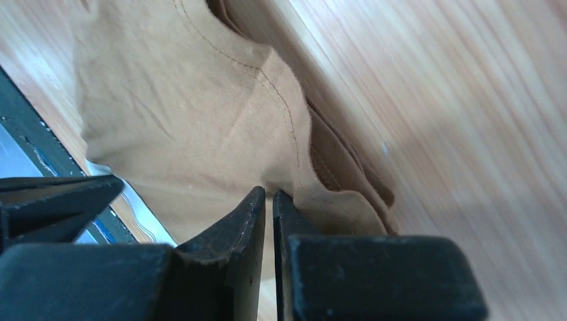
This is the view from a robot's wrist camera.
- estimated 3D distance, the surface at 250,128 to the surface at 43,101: 25.6 cm
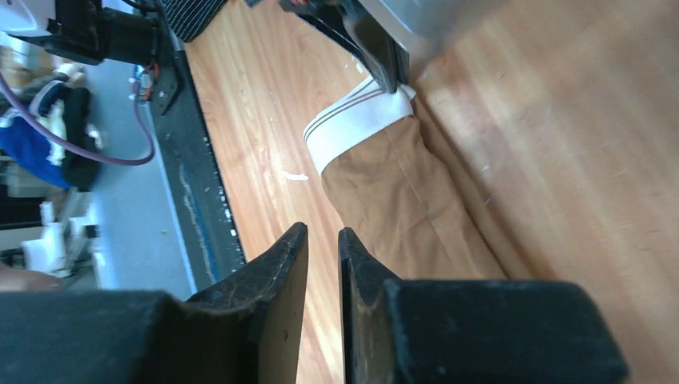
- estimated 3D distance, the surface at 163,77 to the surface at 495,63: 43.0 cm
